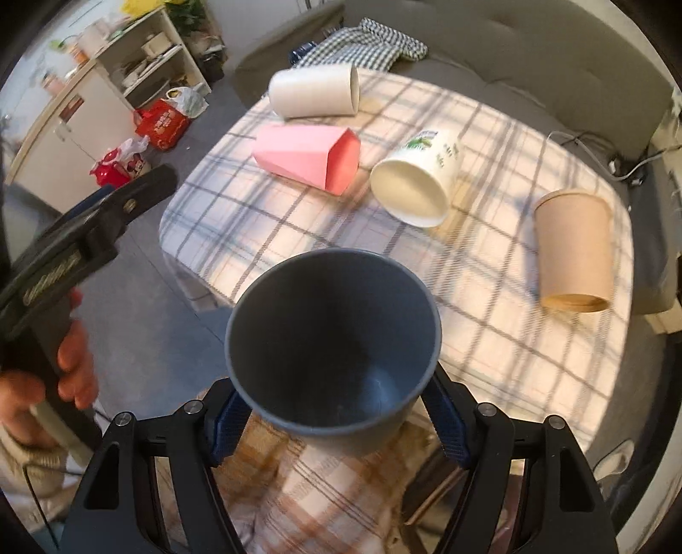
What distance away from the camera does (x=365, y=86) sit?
29.9 cm

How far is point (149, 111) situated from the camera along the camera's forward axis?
0.869 metres

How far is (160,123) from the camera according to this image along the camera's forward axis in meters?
0.957

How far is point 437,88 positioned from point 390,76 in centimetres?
7.5

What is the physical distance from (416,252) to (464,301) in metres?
0.060

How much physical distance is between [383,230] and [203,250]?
18.9 cm

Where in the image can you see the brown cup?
[573, 246]

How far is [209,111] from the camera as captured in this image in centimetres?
115.7

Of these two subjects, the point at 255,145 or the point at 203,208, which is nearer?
the point at 255,145

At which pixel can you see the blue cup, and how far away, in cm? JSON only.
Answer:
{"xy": [332, 344], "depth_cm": 14.2}

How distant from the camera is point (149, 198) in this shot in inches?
4.00

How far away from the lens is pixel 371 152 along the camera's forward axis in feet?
0.857

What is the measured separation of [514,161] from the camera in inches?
9.37

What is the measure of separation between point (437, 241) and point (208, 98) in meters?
1.800

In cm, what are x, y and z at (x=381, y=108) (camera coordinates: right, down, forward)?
(5.3, -23.0, 28.1)

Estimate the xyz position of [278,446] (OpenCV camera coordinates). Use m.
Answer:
(-0.054, 0.139, 0.194)

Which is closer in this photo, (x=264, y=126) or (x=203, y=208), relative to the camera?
(x=203, y=208)

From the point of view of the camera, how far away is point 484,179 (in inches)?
9.28

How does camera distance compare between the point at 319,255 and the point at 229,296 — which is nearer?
the point at 319,255
